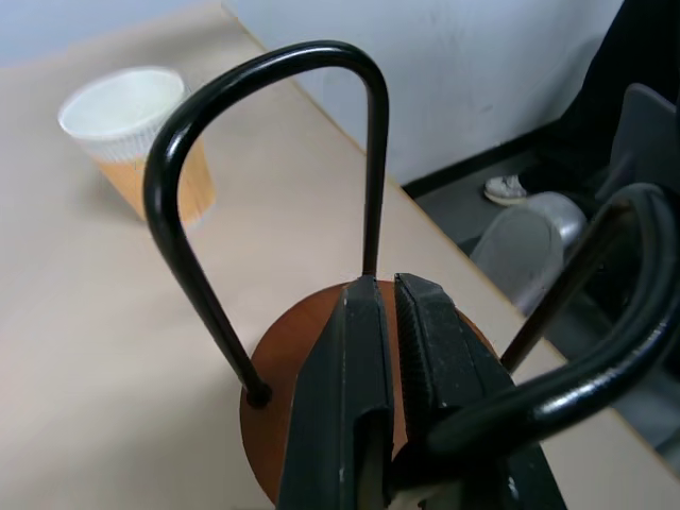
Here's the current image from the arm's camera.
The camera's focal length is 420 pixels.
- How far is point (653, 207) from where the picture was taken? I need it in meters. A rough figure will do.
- That's 0.07m.
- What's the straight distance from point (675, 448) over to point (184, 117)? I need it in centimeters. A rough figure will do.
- Close to 39cm.
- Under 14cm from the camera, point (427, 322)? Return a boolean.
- true
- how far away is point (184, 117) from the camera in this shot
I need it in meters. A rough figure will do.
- 0.07m.
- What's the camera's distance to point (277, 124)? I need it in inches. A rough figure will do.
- 14in from the camera.
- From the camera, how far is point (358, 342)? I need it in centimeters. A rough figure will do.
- Point (358, 342) sits about 7cm away.
